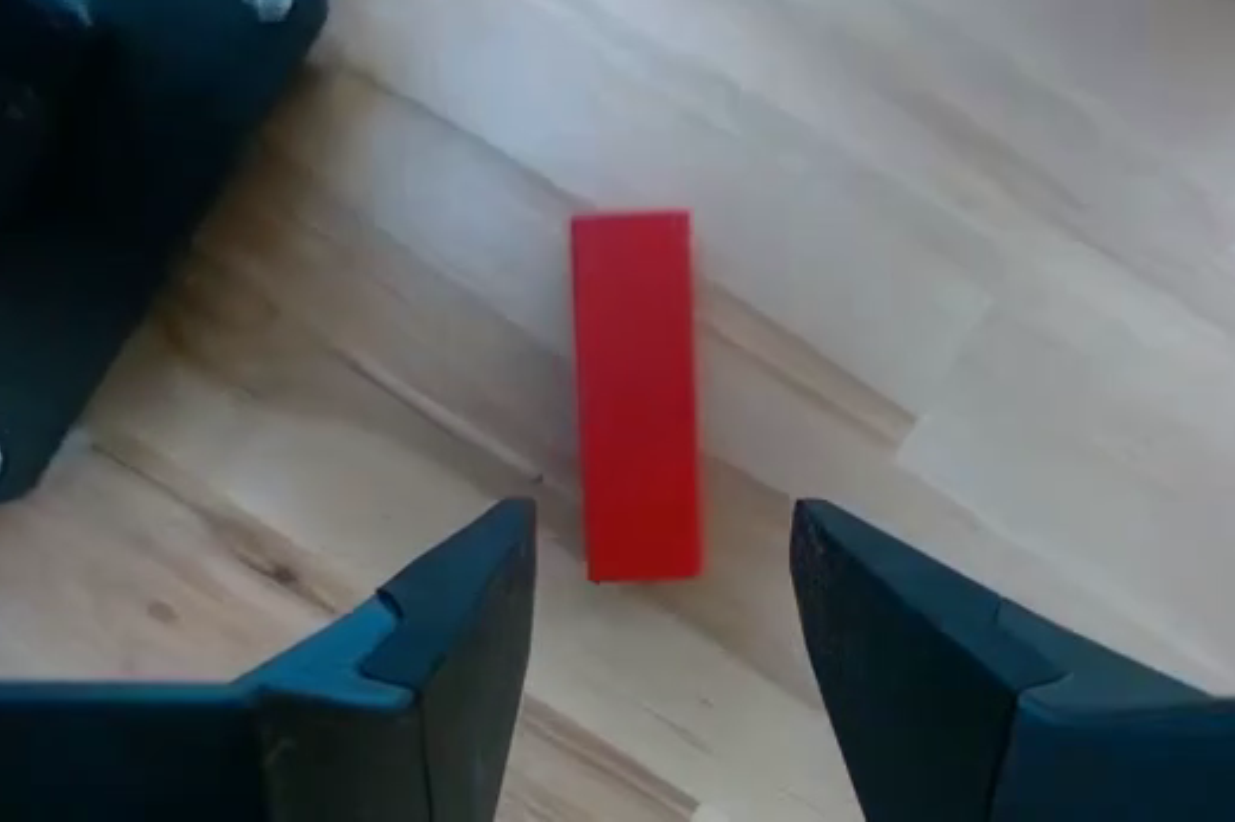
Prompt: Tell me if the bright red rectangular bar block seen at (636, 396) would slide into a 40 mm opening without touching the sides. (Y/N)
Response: Y

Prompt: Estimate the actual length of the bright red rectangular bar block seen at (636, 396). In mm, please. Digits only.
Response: 76

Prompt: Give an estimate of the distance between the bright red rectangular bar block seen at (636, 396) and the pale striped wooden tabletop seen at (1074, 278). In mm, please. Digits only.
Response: 103

